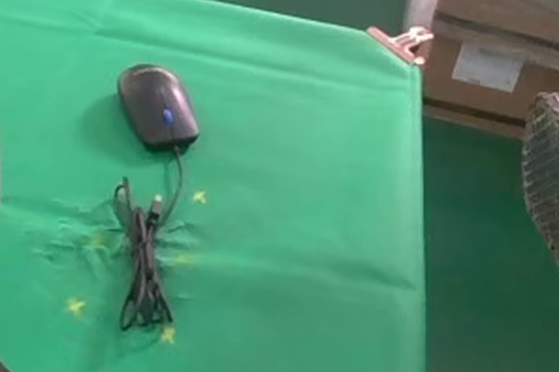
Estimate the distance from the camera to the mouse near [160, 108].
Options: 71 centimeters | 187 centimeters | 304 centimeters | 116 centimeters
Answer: 71 centimeters
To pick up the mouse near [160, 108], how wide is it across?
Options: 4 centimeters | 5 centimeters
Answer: 5 centimeters
